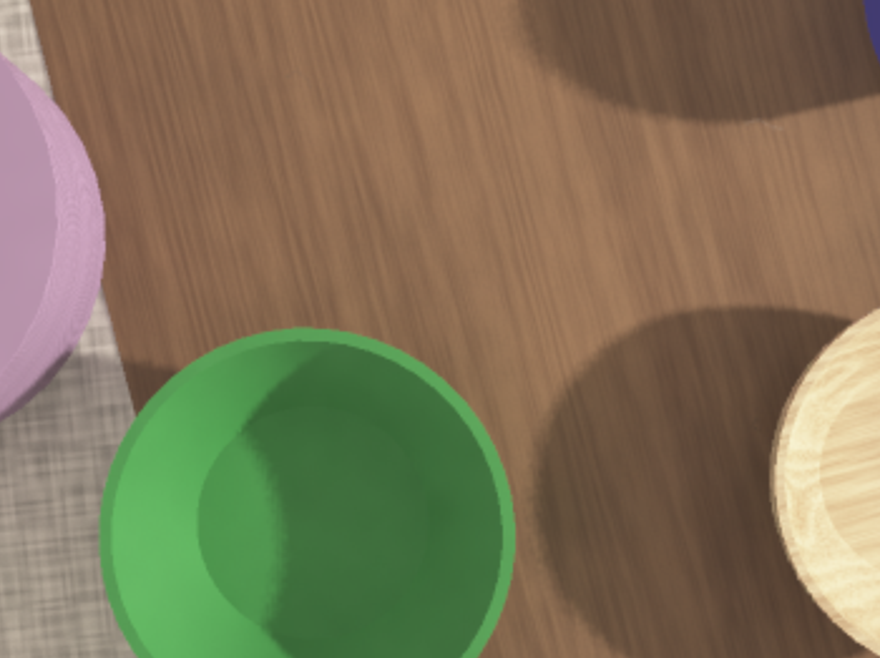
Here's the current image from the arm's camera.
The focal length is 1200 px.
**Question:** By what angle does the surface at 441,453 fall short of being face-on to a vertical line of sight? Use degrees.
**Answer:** 58

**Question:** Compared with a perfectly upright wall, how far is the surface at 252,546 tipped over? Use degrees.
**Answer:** 90

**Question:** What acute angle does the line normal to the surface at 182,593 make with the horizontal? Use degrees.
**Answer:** 32

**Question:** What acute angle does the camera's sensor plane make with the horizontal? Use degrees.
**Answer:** 4

